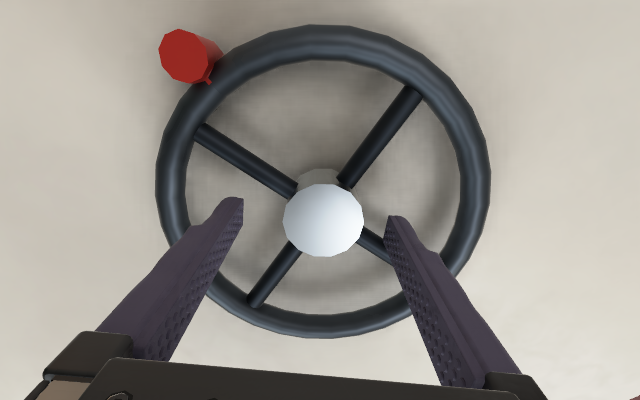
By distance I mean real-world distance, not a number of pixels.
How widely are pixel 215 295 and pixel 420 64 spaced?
0.174m

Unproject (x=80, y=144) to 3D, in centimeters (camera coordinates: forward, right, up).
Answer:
(18.2, -14.8, 3.4)

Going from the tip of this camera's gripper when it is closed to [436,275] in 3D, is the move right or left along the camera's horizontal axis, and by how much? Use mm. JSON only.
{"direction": "right", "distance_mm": 48}

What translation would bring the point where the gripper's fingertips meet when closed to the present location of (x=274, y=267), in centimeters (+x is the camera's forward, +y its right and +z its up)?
(1.4, -2.5, -3.0)

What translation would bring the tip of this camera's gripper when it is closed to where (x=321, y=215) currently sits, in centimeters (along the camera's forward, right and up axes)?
(-1.1, 0.4, 0.3)

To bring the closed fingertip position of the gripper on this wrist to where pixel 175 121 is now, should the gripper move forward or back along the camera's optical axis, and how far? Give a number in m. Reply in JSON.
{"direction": "back", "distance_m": 0.021}

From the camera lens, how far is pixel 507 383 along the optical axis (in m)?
0.071

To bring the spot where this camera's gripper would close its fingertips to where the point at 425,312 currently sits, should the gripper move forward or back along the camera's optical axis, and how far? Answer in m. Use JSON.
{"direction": "back", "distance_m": 0.063}

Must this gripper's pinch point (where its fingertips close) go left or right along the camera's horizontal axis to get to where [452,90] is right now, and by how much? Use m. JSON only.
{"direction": "right", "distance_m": 0.067}

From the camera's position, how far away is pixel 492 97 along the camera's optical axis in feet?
0.566

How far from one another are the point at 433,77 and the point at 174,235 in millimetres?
161

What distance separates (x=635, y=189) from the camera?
19.4 cm

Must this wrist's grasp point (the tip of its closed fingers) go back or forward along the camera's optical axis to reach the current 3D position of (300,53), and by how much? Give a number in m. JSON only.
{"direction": "back", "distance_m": 0.031}

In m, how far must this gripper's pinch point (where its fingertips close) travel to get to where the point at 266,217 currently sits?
0.047

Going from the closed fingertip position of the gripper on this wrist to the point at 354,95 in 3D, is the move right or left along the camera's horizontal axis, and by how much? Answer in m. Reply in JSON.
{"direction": "right", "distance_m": 0.023}

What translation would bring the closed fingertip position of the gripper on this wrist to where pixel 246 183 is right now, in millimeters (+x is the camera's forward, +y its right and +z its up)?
(24, -45, 22)

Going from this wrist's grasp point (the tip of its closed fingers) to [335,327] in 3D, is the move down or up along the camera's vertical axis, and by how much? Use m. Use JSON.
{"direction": "down", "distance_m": 0.074}

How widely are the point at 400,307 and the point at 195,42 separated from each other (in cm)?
18.6

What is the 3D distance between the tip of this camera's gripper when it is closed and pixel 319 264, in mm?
59

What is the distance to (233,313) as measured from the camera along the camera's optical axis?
19.1 centimetres
